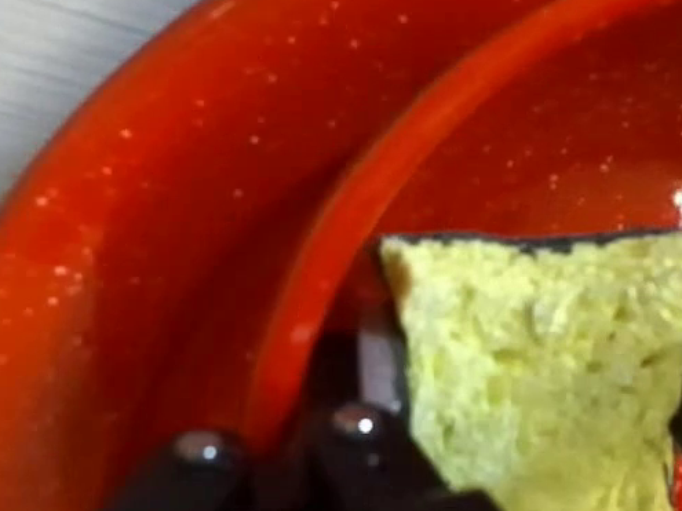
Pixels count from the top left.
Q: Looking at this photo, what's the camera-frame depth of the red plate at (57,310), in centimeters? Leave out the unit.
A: 17.6
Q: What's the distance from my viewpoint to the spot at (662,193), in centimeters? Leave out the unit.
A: 20.0
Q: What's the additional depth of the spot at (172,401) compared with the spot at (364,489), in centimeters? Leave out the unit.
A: 7.4
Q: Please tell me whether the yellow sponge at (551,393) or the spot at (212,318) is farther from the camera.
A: spot at (212,318)
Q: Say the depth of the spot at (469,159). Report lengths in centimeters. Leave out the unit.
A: 18.4
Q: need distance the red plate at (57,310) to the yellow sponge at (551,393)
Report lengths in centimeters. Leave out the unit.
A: 8.5
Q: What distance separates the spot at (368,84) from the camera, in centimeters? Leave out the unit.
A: 17.9
